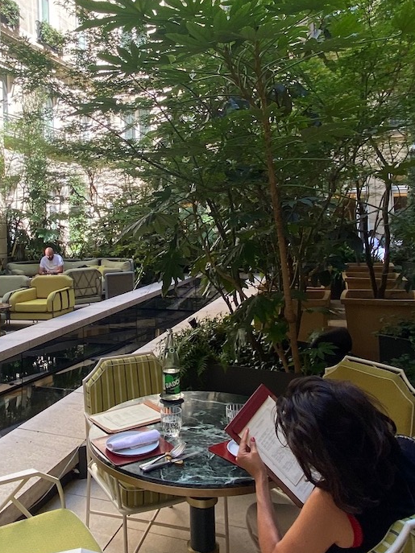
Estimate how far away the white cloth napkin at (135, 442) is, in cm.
220.7
